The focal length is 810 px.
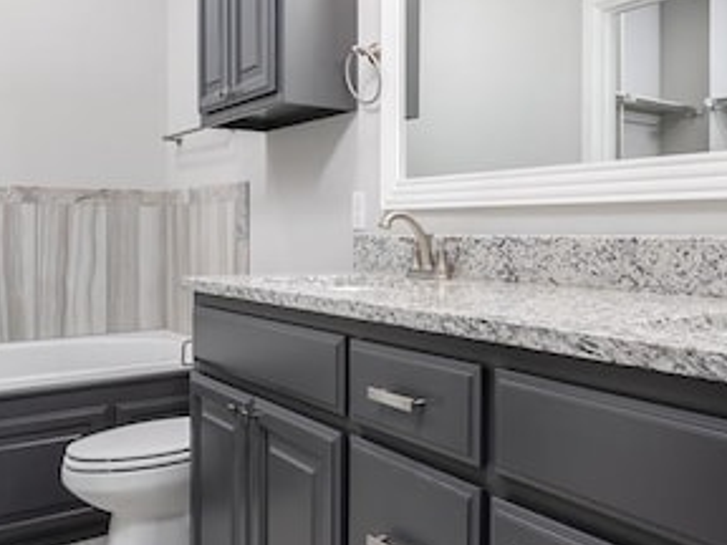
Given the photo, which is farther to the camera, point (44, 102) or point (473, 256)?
point (44, 102)

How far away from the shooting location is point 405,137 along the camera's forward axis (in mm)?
2244

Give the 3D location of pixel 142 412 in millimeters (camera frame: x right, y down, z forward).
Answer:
(-772, 499, 2886)

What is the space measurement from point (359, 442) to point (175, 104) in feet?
9.33

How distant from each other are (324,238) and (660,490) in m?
1.88

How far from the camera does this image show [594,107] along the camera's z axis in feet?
5.52

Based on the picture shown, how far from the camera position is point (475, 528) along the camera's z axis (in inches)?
42.0

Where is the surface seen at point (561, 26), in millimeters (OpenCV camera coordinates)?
(438, -536, 1797)

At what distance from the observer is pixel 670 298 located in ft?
4.51

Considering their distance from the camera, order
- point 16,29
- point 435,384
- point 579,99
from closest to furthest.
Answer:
1. point 435,384
2. point 579,99
3. point 16,29

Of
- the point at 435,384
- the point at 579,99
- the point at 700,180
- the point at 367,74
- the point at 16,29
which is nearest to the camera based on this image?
the point at 435,384

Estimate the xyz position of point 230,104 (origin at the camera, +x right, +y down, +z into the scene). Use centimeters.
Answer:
(-39, -50, 251)

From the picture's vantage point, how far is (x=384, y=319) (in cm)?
125

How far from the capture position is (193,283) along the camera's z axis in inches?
76.0

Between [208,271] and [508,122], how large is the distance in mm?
1856

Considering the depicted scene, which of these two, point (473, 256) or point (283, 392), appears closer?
point (283, 392)

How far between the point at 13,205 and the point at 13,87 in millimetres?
489

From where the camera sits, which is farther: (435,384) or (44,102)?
(44,102)

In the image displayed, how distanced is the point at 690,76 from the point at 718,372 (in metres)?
0.92

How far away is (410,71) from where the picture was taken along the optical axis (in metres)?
2.23

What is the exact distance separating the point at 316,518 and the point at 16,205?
8.48 feet

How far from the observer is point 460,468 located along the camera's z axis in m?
1.10

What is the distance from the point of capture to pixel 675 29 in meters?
1.53
